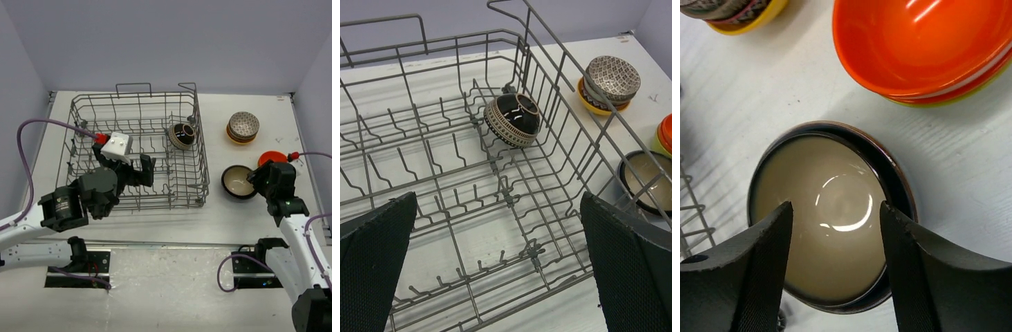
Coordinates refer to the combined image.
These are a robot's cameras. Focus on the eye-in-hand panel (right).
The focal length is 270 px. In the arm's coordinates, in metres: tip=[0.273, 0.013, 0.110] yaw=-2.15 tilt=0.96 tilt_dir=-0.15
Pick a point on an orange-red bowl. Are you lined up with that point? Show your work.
Orange-red bowl: pixel (930, 41)
Where the gripper would land, going straight down: (896, 188)
Offset right in the picture ≈ 0.038 m
Offset up in the picture ≈ 0.099 m
Picture right, in the arm's axes = (cos(yaw), sin(yaw)) = (cos(-2.15), sin(-2.15)) = (-0.547, -0.837)
Picture up, in the arm's axes = (-sin(yaw), cos(yaw)) = (0.837, -0.547)
Move = offset right × picture right + offset up × picture up = 0.038 × (-0.547, -0.837) + 0.099 × (0.837, -0.547) = (0.062, -0.086) m
Target = tip + move = (0.273, 0.013) + (0.062, -0.086) = (0.335, -0.073) m
Length of the move = √(0.062² + (-0.086)²) = 0.106 m
Lined up (within 0.02 m)? 0.106 ≥ 0.02, so no
